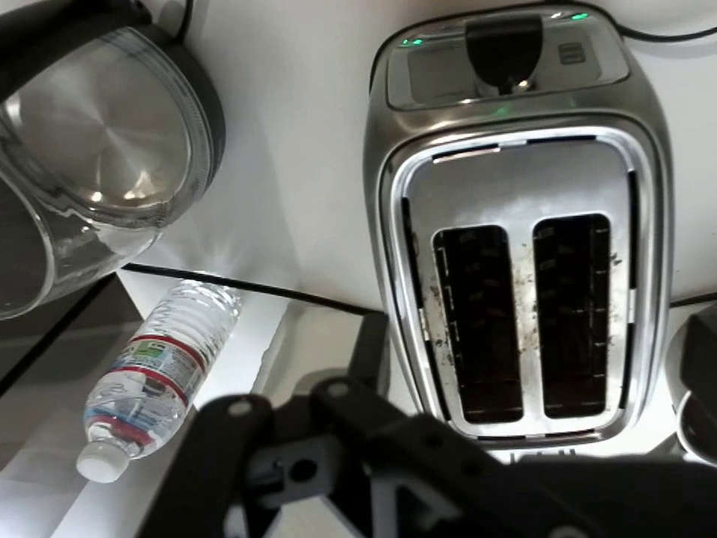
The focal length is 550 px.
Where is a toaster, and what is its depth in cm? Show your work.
Location: (519, 146)
Opposite edges: (373, 247), (671, 210)
Size in pixels = sqrt((671 - 373)^2 + (247 - 210)^2) = 300 px
True size: about 14.2 cm
Depth = focal length * true size / size in pixels = 550 * 14.2 / 300 = 26.0 cm
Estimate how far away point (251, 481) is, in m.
0.097
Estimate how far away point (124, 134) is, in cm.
38.4
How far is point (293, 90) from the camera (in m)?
0.409
